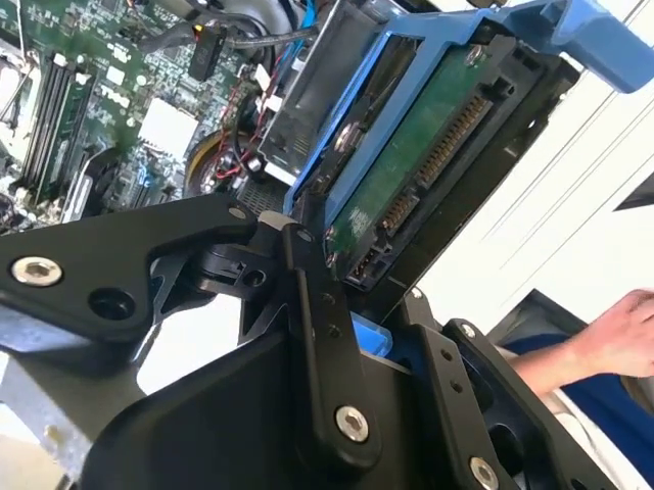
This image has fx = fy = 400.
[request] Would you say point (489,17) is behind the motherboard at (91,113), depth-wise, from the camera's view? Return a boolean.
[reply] false
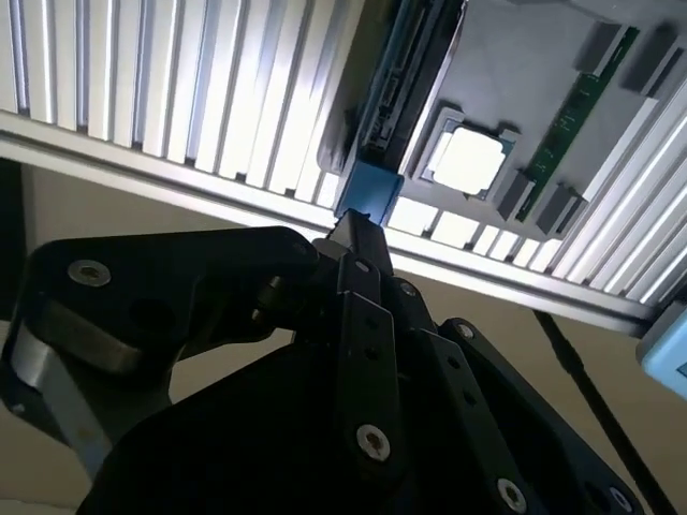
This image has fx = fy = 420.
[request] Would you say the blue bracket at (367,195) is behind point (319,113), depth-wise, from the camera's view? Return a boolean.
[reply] false
